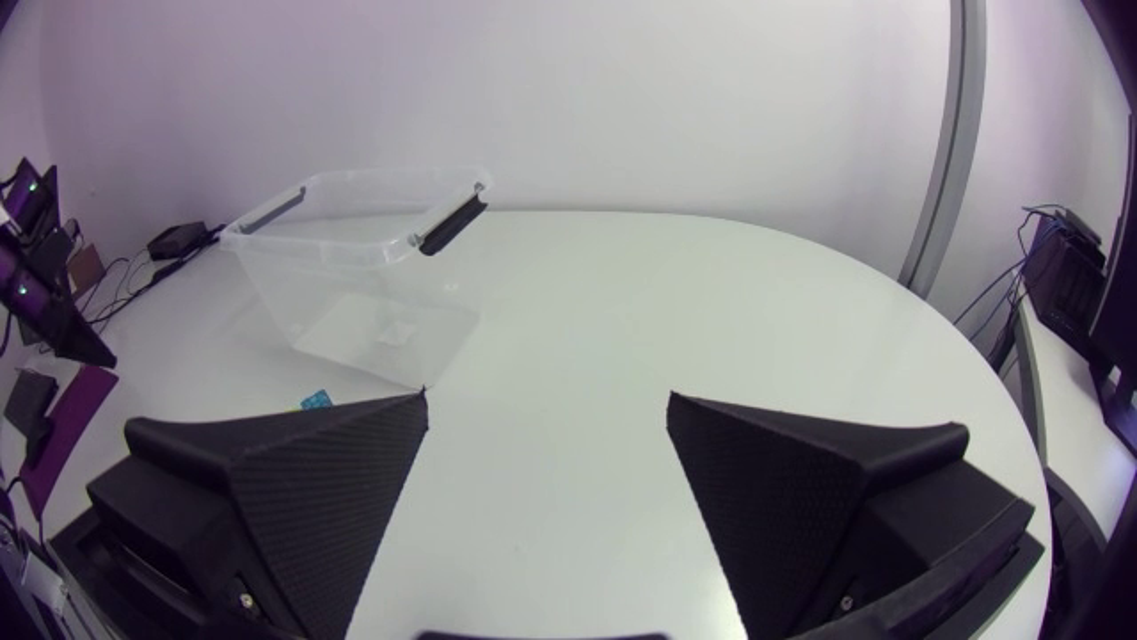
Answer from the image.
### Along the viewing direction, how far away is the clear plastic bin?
The depth is 27.2 centimeters.

